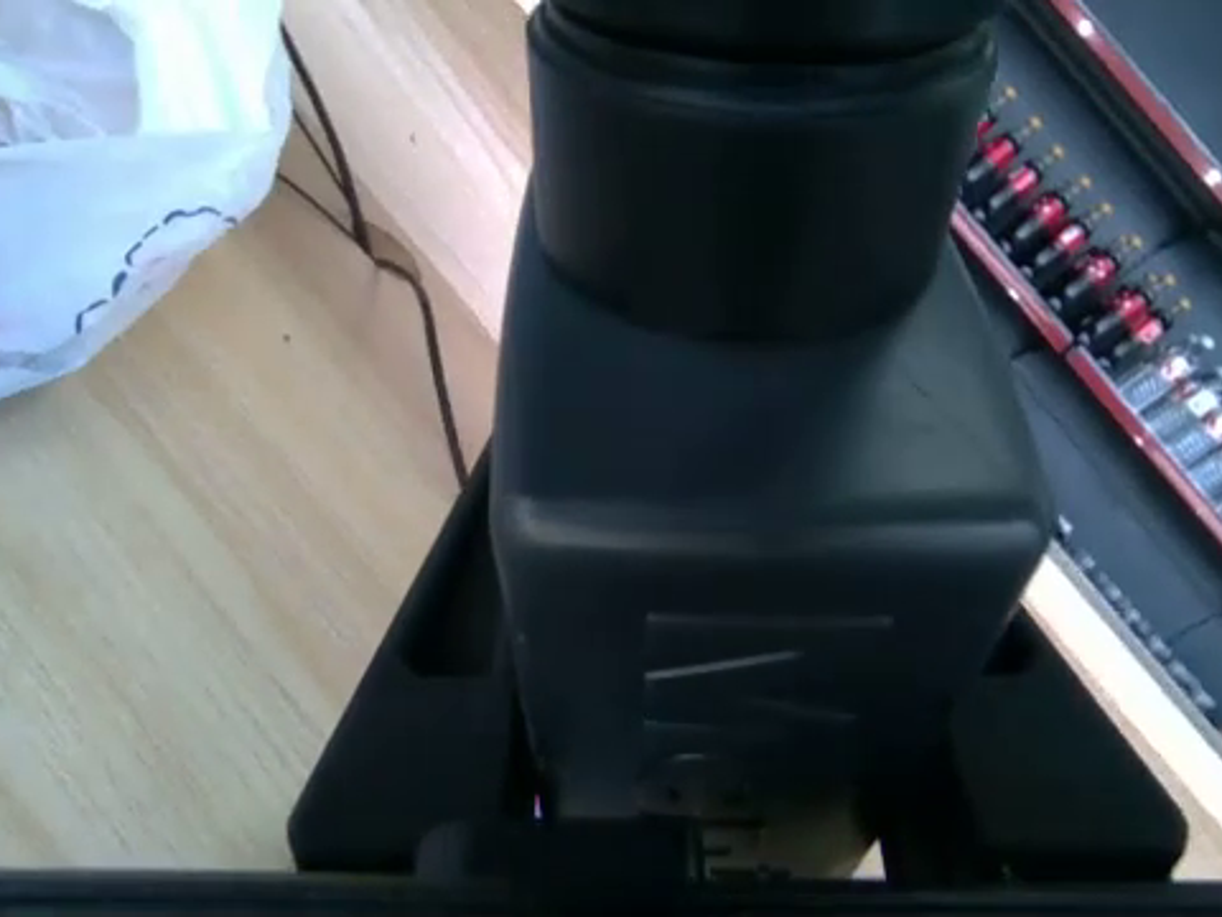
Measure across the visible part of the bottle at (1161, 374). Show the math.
Physical size ~ 21.6 cm
Edge pixels: (1124, 397), (1214, 343)
Size in pixels = sqrt((1214 - 1124)**2 + (397 - 343)**2) = 105 px
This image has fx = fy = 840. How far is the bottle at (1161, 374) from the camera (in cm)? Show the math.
Depth = focal length * physical size / size in pixels = 840 * 21.6 / 105 = 172.8 cm
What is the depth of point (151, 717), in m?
0.203
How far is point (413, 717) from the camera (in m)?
0.075
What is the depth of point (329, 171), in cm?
45.7
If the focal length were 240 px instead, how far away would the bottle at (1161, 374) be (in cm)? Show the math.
Depth = focal length * physical size / size in pixels = 240 * 21.6 / 105 = 49.4 cm
